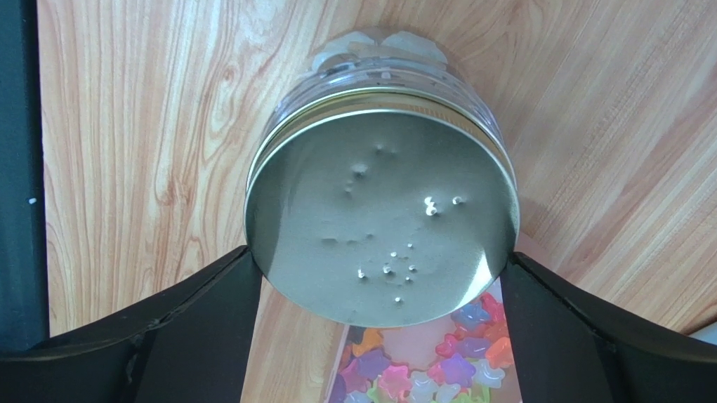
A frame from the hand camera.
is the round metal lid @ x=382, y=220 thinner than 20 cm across yep
